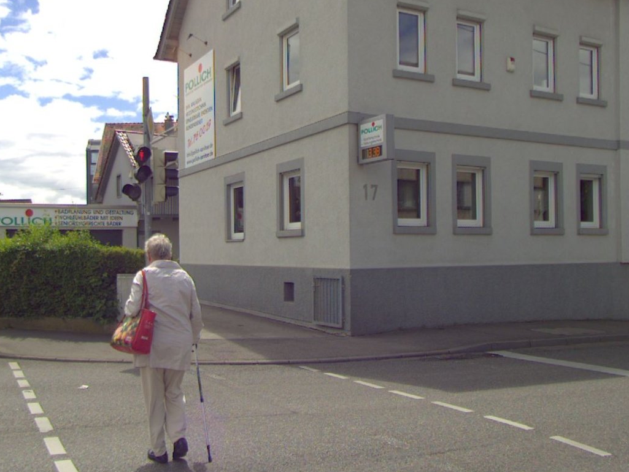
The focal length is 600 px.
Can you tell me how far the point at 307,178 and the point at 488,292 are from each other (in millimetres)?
4769

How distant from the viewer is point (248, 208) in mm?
15409

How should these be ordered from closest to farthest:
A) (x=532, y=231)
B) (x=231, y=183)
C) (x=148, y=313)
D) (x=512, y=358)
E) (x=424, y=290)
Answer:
(x=148, y=313) < (x=512, y=358) < (x=424, y=290) < (x=532, y=231) < (x=231, y=183)

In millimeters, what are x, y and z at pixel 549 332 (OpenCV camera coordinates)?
(4456, 1805, 12574)

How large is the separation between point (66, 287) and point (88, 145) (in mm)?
43614

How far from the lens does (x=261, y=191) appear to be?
584 inches

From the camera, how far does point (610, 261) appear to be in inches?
661

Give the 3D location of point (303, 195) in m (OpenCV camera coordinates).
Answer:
(-0.28, -0.85, 13.32)

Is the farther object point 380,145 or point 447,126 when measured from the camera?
point 447,126

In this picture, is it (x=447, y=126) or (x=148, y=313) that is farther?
(x=447, y=126)

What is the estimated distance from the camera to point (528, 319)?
1482cm

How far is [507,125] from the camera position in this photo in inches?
584

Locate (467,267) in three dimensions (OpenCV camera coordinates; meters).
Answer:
(3.26, 0.67, 13.92)

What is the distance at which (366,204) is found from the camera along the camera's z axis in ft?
41.0

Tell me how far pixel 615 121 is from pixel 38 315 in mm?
14757

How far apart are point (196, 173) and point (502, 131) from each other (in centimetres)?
852

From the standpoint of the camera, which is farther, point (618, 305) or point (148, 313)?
point (618, 305)

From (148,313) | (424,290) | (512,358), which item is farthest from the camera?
(424,290)

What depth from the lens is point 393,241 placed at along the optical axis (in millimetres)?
12862

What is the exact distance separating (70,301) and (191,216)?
821cm

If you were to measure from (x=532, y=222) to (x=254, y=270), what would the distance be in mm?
6744

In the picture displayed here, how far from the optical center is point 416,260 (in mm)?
13212

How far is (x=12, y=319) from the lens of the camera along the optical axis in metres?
10.4
